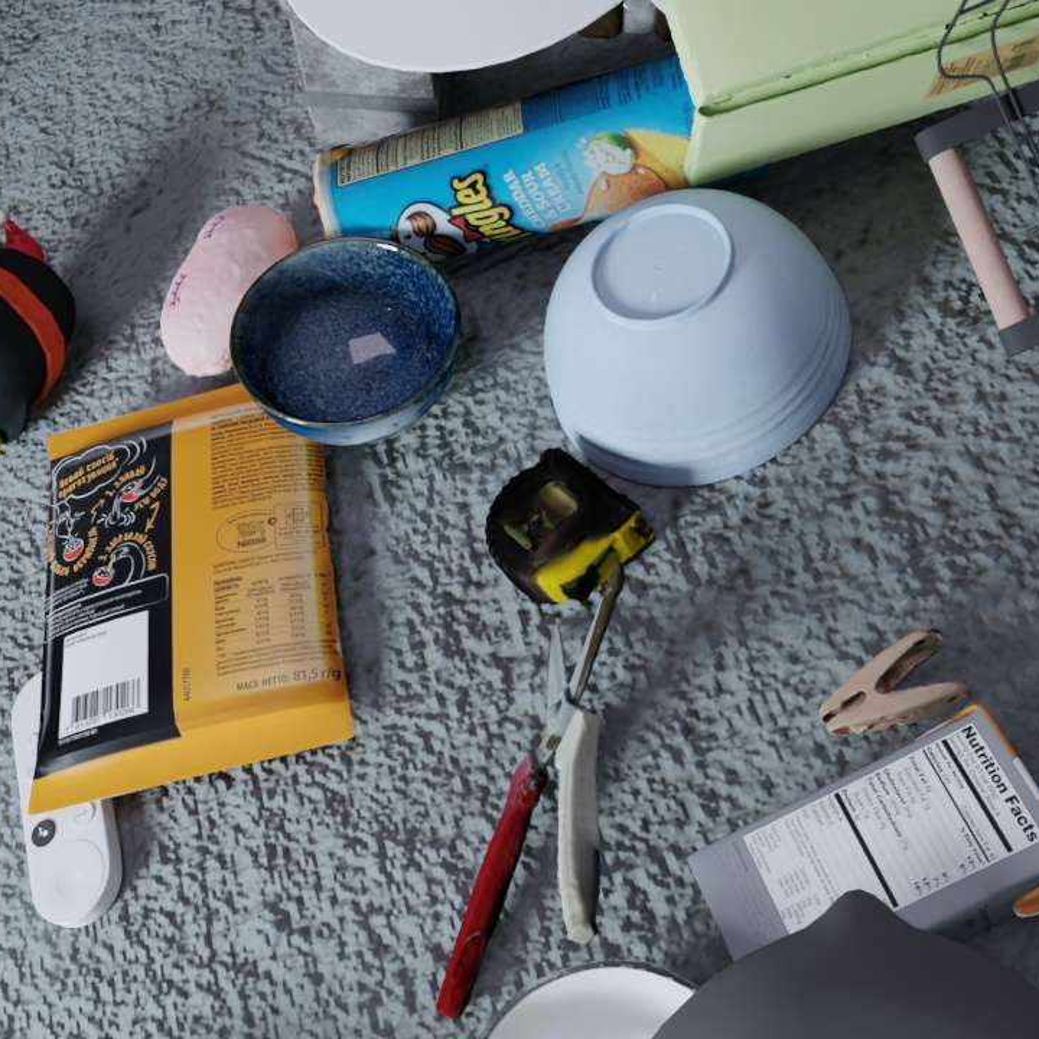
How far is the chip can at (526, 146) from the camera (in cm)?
69.1
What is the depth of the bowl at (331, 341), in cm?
67.4
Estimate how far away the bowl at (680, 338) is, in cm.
61.8
